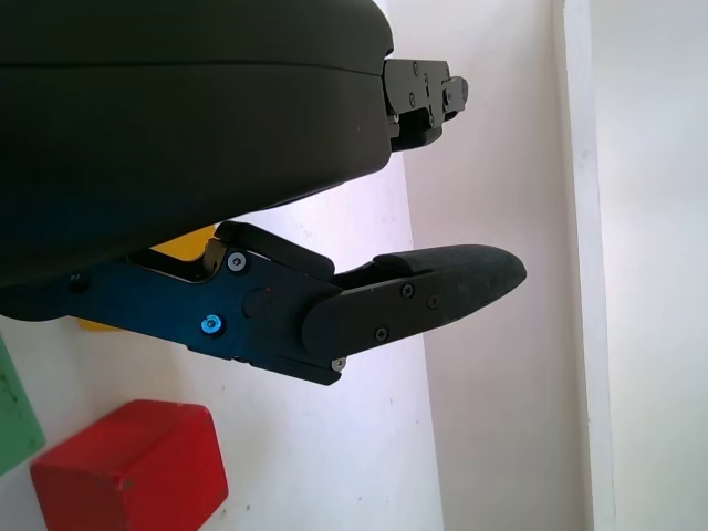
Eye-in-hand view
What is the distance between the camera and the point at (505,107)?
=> 53.0 centimetres
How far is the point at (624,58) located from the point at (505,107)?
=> 15.2 centimetres
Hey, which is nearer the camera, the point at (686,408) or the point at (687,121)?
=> the point at (687,121)
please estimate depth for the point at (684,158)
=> 52.7 centimetres
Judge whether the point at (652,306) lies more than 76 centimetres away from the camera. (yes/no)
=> no
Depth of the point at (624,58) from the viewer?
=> 51.7 centimetres
